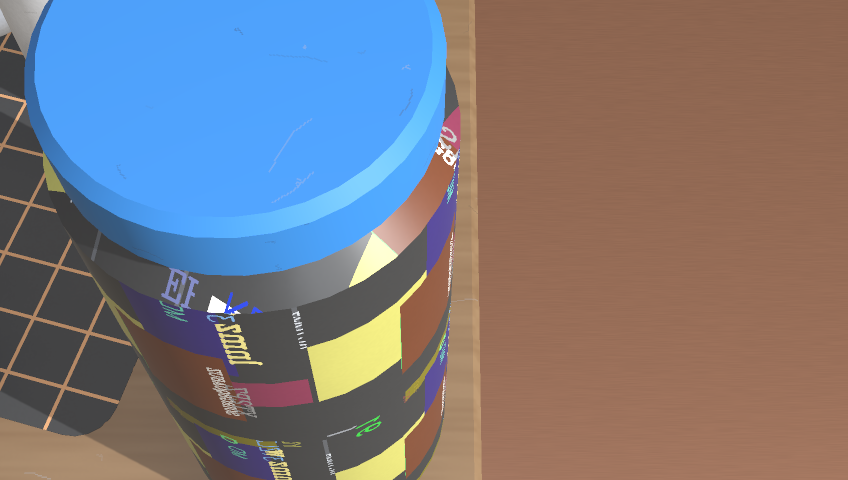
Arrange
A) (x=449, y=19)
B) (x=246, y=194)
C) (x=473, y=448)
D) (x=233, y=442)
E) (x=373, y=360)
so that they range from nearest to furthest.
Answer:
(x=246, y=194) → (x=373, y=360) → (x=233, y=442) → (x=473, y=448) → (x=449, y=19)

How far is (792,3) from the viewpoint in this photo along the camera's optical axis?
132.4 centimetres

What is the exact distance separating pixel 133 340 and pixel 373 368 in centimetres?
4.1

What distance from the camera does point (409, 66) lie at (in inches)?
6.23

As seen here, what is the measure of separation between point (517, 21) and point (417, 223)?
117.4 centimetres

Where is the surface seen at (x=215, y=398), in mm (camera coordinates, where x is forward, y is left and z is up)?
(196, 36, -27)

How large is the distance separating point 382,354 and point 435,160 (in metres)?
0.039

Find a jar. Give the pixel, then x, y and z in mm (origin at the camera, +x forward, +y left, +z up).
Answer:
(264, 217), at (147, 21, 3)

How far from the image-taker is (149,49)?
0.159 metres

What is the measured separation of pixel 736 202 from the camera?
1.198 metres

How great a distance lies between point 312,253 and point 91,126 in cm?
3.4

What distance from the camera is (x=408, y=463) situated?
260 mm

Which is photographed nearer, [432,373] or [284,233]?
[284,233]

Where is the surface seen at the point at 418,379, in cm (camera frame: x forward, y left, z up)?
(22.0, 0.1, -2.7)

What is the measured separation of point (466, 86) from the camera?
0.344 m

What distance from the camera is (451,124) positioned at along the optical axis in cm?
17.6

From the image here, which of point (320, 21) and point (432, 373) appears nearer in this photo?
point (320, 21)

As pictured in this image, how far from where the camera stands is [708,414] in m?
1.087
